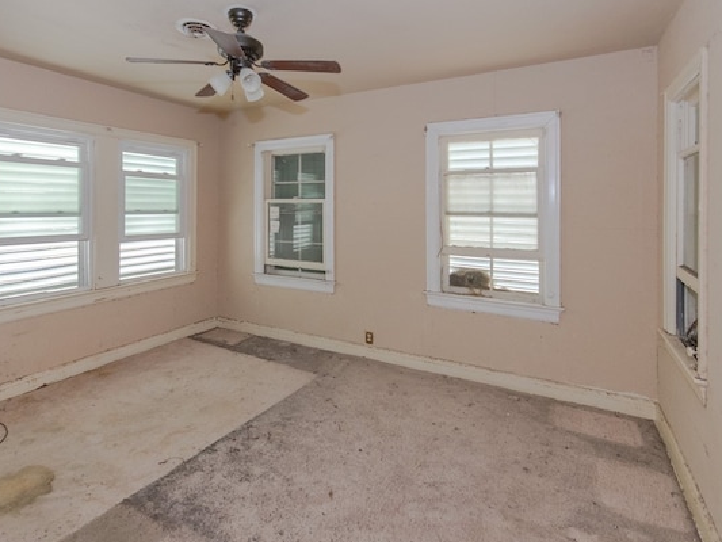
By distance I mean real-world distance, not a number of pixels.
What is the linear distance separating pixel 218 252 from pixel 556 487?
13.7ft

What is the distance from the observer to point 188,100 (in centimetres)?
437

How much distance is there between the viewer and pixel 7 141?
3177 mm

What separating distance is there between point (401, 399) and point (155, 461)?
1790 millimetres

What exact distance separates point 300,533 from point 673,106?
3.11 meters

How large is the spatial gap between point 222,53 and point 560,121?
96.7 inches

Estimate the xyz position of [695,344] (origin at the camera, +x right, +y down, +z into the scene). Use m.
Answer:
(1.79, 0.40, 2.45)

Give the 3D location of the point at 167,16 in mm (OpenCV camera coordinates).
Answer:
(-1132, -1479, 2482)

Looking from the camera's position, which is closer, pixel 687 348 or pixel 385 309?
pixel 687 348

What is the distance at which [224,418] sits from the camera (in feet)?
9.92

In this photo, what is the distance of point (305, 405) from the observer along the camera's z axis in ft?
10.7

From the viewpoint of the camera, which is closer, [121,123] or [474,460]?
[474,460]

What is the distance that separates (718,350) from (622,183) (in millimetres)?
1656

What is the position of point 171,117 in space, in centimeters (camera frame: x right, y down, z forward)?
(-198, -160, 443)

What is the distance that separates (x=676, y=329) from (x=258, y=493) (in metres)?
2.64

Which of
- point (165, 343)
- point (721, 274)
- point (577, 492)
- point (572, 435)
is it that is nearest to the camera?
point (721, 274)

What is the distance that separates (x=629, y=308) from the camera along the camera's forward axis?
3.24 meters

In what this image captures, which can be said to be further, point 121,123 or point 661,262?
point 121,123

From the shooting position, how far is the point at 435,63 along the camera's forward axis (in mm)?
3333

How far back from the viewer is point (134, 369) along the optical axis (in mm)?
3861

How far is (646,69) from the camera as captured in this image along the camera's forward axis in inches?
122

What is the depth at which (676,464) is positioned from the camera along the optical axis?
252 centimetres

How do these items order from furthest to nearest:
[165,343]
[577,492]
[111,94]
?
[165,343] > [111,94] > [577,492]
